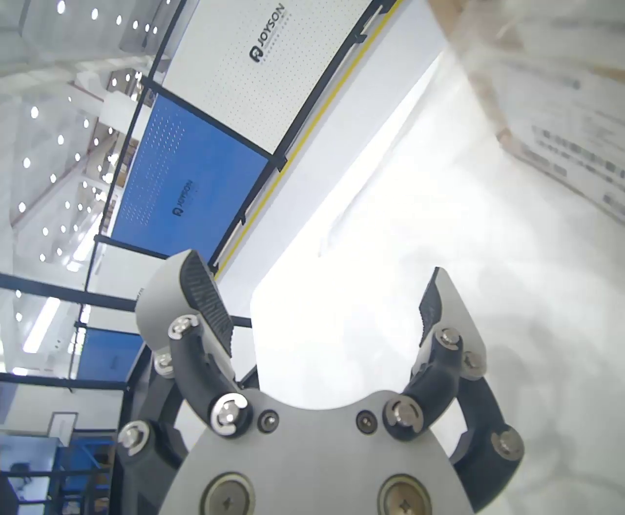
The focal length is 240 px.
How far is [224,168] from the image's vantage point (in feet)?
6.91

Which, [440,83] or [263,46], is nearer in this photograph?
[440,83]

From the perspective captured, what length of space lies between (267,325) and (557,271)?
0.33 meters

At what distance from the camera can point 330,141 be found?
170.2 cm

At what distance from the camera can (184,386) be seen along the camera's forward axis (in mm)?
68

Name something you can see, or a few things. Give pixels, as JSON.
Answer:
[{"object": "white label", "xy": [565, 121]}]

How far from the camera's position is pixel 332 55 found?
5.975ft

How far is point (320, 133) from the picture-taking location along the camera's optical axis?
185.1cm

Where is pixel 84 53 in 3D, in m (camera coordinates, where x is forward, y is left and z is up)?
(3.110, 3.585, 3.123)

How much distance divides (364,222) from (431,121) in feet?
0.41

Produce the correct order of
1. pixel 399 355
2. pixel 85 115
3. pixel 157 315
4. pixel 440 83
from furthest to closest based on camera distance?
1. pixel 85 115
2. pixel 440 83
3. pixel 399 355
4. pixel 157 315

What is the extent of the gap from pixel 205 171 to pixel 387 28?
5.995ft

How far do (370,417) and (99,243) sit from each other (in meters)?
2.85

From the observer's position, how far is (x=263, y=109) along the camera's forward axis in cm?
193.0

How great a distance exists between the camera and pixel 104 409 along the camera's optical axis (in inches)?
100.00

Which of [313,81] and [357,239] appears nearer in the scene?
[357,239]

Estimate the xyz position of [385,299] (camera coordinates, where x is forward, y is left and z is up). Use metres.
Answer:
(0.219, -0.063, -0.039)

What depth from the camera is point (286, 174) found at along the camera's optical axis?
209.2 centimetres
